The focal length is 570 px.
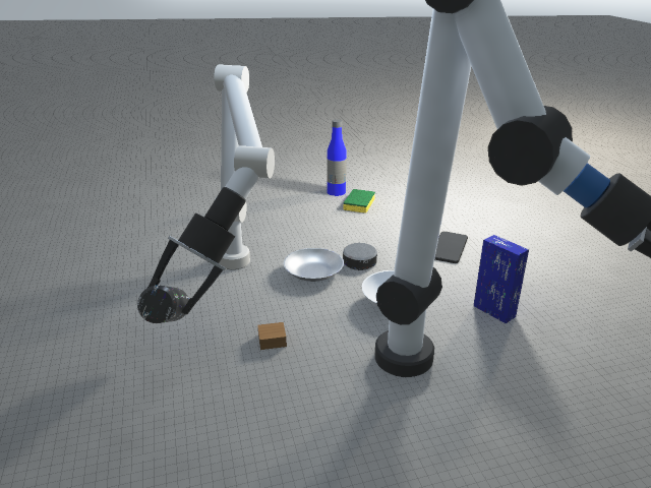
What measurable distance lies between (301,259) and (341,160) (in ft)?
1.461

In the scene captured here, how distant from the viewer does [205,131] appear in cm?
234.2

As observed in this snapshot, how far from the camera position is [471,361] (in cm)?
109.3

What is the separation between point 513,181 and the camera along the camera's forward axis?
29.22 inches

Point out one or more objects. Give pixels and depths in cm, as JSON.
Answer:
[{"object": "sponge", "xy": [359, 200], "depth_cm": 169.3}, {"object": "bottle", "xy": [336, 162], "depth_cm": 173.1}, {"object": "block", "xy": [272, 336], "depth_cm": 112.7}, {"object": "can", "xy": [359, 256], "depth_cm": 138.1}]

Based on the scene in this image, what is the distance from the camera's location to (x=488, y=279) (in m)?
1.196

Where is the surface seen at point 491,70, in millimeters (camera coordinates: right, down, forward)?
(217, -226, 732)

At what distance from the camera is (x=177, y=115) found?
254.0cm

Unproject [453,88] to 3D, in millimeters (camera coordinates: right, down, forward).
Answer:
(182, -221, 804)

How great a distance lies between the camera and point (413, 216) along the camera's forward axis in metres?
0.918

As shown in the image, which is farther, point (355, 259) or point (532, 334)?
point (355, 259)

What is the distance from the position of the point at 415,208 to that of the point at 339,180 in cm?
86.8

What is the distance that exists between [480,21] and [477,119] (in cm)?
190.4

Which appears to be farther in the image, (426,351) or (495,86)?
(426,351)

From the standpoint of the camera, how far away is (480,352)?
1.117 meters

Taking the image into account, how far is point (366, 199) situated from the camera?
66.91 inches

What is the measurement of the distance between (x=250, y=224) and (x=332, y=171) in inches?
12.41

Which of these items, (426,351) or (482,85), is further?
(426,351)
